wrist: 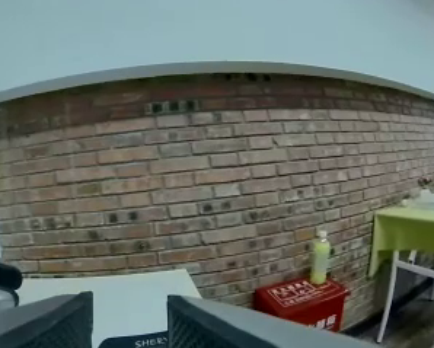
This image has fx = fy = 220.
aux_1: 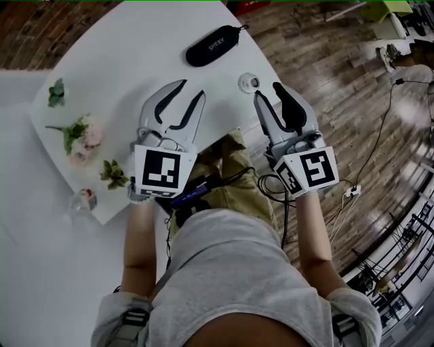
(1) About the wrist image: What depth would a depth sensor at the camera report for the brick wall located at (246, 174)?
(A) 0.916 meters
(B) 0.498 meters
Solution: A
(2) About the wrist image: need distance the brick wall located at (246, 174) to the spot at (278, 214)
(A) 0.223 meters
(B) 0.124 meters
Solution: A
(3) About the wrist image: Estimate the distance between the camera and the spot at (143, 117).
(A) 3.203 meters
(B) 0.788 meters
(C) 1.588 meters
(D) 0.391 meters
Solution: B
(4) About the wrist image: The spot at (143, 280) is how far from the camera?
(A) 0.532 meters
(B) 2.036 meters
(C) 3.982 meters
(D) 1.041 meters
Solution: A
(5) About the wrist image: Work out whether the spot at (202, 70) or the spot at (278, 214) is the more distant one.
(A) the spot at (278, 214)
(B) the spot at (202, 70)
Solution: A
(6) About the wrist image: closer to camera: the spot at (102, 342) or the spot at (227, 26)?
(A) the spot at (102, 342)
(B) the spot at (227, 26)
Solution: A
